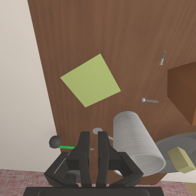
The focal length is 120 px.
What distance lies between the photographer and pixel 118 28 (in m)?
0.161

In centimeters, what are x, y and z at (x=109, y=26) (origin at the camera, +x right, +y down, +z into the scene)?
(1.6, -9.6, 15.9)

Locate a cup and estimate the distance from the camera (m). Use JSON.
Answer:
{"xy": [136, 143], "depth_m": 0.181}

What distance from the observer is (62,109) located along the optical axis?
247 millimetres

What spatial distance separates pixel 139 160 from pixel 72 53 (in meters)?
0.227

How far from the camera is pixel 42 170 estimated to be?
1.395 ft

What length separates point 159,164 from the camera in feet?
0.650

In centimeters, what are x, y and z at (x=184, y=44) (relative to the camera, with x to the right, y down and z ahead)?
(12.5, -7.8, 17.5)

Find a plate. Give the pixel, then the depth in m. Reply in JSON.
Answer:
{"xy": [193, 146], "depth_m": 0.332}

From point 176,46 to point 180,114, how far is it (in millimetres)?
153

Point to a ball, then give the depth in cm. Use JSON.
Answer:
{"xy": [55, 142], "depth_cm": 27.6}

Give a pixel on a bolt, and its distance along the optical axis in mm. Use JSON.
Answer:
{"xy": [149, 100], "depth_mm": 230}

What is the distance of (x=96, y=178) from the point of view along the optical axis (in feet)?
1.533

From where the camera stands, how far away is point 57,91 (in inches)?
8.64

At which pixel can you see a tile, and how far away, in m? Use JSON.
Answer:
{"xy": [91, 81], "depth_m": 0.206}

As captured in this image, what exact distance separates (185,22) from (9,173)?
0.823 meters

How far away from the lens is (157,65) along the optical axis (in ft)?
0.636

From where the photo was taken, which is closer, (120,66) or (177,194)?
(120,66)

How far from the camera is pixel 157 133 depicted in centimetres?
29.9

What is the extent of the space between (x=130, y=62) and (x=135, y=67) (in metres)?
0.013

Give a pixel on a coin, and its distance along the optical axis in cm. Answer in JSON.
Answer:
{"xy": [96, 129], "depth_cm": 28.5}
